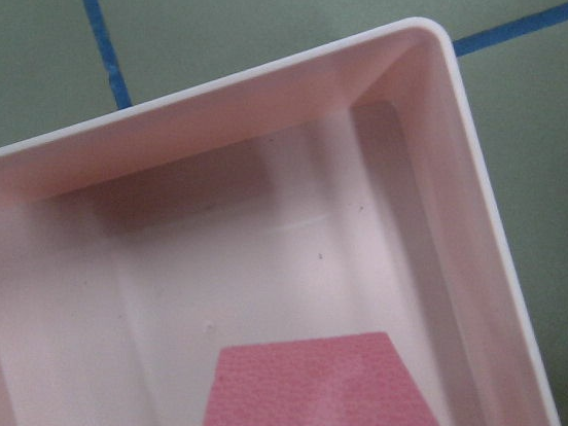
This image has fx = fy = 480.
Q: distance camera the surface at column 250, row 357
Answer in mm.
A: Estimated at 113 millimeters.
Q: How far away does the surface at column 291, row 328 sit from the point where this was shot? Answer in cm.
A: I'd estimate 30.6 centimeters.
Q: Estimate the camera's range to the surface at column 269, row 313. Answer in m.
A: Roughly 0.307 meters from the viewpoint.
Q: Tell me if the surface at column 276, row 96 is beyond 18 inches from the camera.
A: No.
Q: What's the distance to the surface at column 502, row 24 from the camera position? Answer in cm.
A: Depth: 28.9 centimeters.
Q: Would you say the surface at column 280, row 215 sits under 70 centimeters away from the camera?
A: Yes.
